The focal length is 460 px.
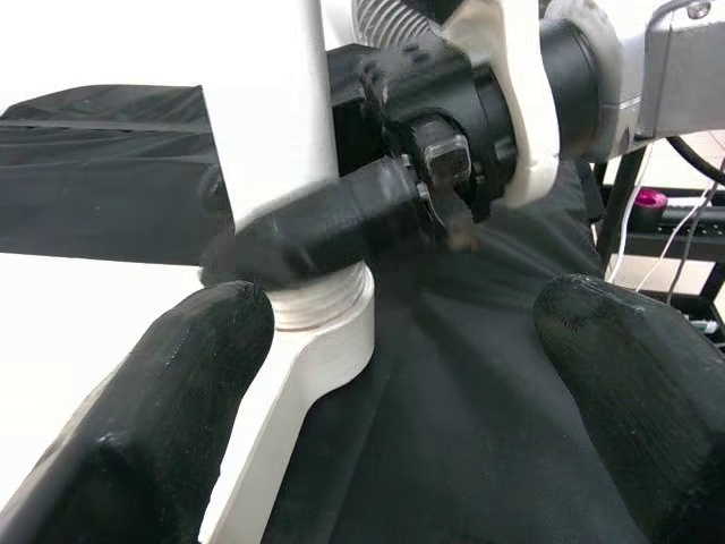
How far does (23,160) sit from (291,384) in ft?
1.352

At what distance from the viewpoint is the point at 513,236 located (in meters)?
0.270

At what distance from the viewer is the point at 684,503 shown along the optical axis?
6.1 centimetres

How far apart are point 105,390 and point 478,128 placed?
0.107 metres

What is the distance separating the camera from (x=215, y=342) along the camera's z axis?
0.074 m

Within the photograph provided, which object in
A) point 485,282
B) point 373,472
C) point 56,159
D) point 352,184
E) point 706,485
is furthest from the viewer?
point 56,159

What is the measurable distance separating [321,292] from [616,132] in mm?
104

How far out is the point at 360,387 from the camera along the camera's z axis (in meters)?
0.210

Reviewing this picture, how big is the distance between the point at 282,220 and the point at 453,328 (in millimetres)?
134

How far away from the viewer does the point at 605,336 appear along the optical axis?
7.7cm

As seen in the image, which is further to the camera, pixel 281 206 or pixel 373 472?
pixel 373 472

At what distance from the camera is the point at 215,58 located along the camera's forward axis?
124mm

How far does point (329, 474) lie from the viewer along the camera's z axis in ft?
0.583

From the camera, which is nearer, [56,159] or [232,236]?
[232,236]

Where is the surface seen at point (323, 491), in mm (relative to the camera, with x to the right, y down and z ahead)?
(-16, 82, 172)

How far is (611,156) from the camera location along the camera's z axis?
13.9 centimetres

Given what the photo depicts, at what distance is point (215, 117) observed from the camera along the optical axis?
0.427 feet

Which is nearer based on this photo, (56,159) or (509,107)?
(509,107)

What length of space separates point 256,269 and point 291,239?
15 millimetres

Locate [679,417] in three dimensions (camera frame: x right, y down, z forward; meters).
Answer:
(0.042, 0.020, 0.062)

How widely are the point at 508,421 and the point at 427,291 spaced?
3.35 inches

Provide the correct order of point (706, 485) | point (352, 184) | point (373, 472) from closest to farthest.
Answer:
point (706, 485) < point (352, 184) < point (373, 472)

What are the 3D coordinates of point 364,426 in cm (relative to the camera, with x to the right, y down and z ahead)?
(-0.1, 6.5, 19.3)
